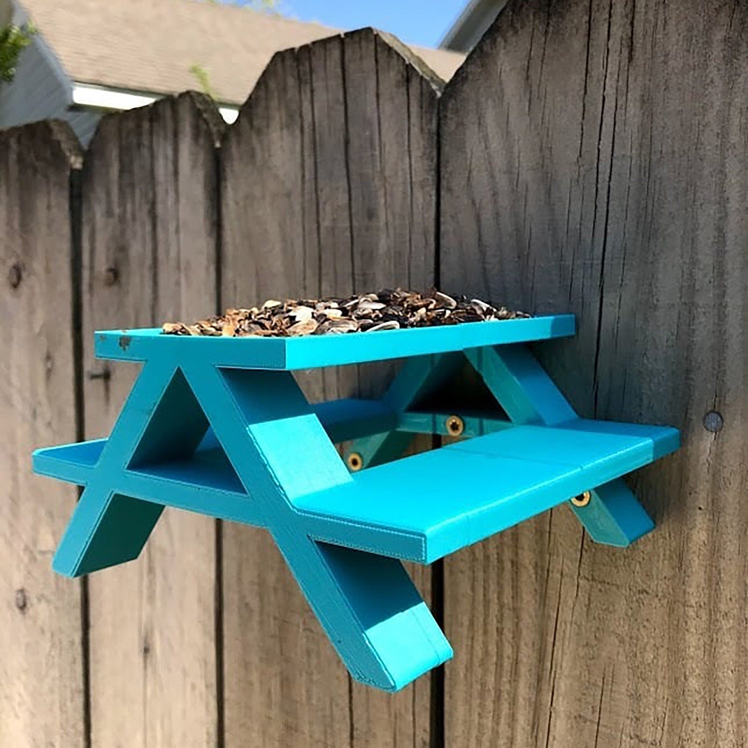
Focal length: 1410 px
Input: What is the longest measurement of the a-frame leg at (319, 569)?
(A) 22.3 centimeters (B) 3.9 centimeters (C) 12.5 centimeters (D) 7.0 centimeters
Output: C
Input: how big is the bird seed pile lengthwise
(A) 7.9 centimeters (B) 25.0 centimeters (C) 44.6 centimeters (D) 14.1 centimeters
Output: D
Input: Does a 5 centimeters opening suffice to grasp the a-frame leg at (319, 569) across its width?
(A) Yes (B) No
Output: A
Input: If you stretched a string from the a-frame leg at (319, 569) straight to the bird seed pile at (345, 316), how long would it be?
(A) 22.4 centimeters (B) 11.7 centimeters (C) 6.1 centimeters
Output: B
